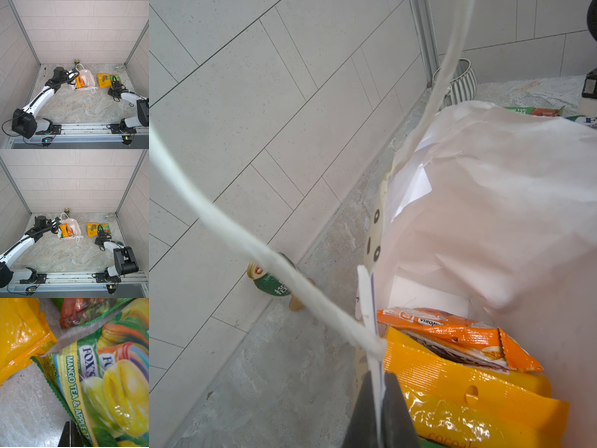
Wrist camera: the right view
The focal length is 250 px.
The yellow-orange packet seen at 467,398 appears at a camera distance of 17 centimetres.
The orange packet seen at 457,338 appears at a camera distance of 22 centimetres.
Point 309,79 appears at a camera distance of 50 centimetres.
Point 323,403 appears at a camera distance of 35 centimetres.
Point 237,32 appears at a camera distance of 40 centimetres.
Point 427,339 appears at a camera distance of 22 centimetres.
